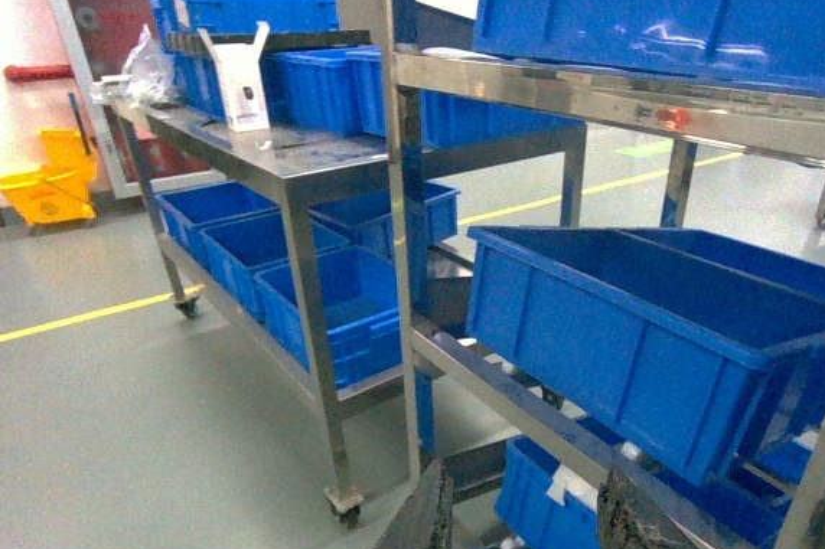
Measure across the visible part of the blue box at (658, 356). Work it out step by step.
True size: about 44.6 cm
Opposite edges: (472, 291), (780, 399)
Apparent size = sqrt((780 - 472)^2 + (399 - 291)^2) = 326 px
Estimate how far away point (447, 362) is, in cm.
89.2
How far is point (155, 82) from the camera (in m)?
1.797
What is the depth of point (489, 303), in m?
0.869
